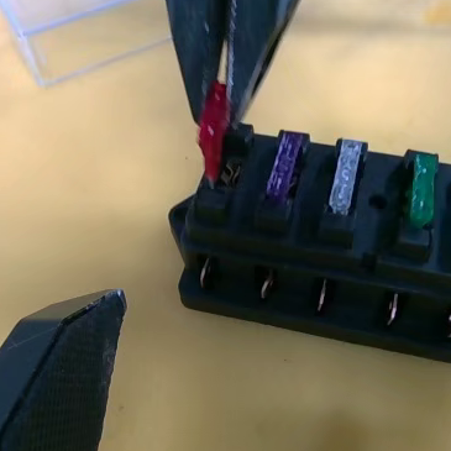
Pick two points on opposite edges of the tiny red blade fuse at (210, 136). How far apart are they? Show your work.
True size ≈ 2.1 cm
Edges: (204, 173), (221, 83)
Size in the image = √((221 - 204)² + (173 - 83)²) = 92 px
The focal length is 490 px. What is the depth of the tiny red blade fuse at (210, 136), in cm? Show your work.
Depth = focal length × true size / size in the image = 490 × 2.1 / 92 = 11.2 cm
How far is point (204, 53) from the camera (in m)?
0.103
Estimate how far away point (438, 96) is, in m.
0.182
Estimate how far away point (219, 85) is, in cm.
10.6
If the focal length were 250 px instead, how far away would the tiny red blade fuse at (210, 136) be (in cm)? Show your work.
Depth = focal length × true size / size in the image = 250 × 2.1 / 92 = 5.7 cm
